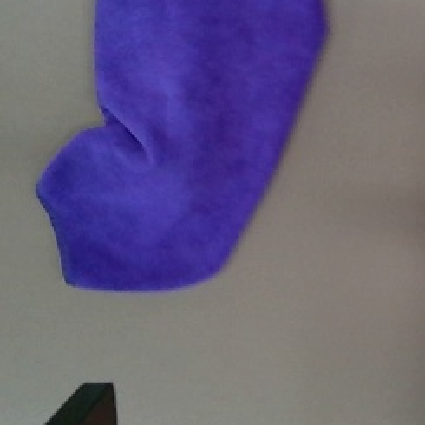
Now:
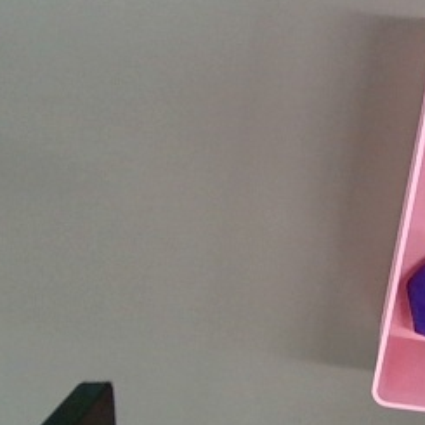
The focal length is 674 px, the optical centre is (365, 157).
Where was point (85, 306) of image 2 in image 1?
[159, 391]
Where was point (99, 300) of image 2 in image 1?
[175, 384]
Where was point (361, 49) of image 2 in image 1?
out of view
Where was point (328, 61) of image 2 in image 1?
out of view
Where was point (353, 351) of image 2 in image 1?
out of view
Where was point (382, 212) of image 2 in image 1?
out of view
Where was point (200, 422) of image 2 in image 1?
out of view
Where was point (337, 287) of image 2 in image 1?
out of view
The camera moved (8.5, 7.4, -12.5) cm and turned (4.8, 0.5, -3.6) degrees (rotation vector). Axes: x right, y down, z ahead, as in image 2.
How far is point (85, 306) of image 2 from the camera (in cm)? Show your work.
Same point in image 1: (159, 391)
Lens distortion: small
With the camera's turn undone = (159, 391) rotated by (-4.8, -0.5, 3.6) degrees = (129, 443)
Parallax in y = 443 - 306 = 137 px
Pixels from centre = 443 - 157 = 286 px
Depth = (focal length * move down - pixels from centre * move ahead) / parallax = (674 * 7.4 - 286 * (-12.5)) / 137 = (4987.6 - (-3575)) / 137 = 8562.6 / 137 = 62.5 cm
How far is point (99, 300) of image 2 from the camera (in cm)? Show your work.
Same point in image 1: (175, 384)
Lens distortion: small
With the camera's turn undone = (175, 384) rotated by (-4.8, -0.5, 3.6) degrees = (146, 436)
Parallax in y = 436 - 300 = 136 px
Pixels from centre = 436 - 157 = 279 px
Depth = (focal length * move down - pixels from centre * move ahead) / parallax = (674 * 7.4 - 279 * (-12.5)) / 136 = (4987.6 - (-3487.5)) / 136 = 8475.1 / 136 = 62.3 cm
